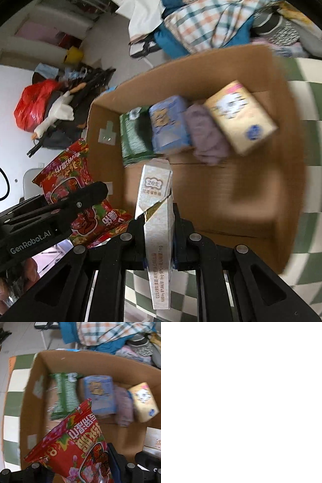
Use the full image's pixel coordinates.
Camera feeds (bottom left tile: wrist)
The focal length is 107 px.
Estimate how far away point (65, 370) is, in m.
0.241
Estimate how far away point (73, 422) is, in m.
0.087
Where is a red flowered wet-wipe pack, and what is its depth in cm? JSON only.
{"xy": [78, 451], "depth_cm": 8.1}
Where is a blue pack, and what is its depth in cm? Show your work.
Position in the image: (99, 392)
Endpoints: (84, 396), (113, 393)
Apparent size = √((113 − 84)² + (396 − 393)²) = 29 px
Physical size ≈ 6.9 cm
Distance from the camera = focal length × physical size ÷ apparent size = 107 × 6.9 ÷ 29 = 25.5 cm
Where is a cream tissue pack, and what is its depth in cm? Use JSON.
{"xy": [144, 401], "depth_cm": 23.4}
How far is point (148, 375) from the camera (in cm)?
21.7
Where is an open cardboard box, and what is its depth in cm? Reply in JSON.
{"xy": [29, 406], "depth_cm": 18.8}
